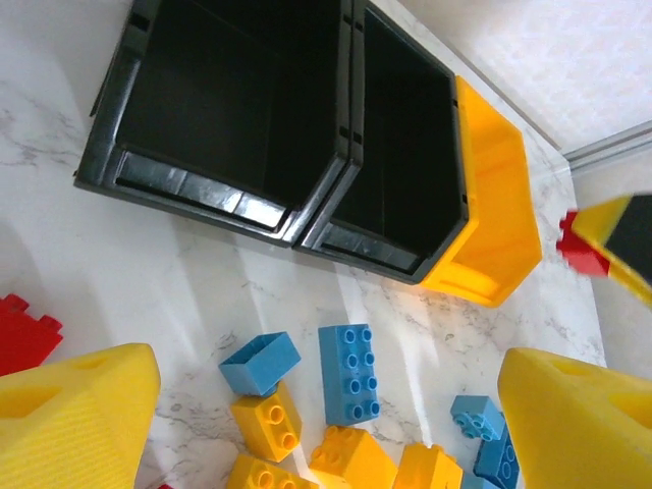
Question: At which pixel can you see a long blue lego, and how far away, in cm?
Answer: <348, 372>, 26.4 cm

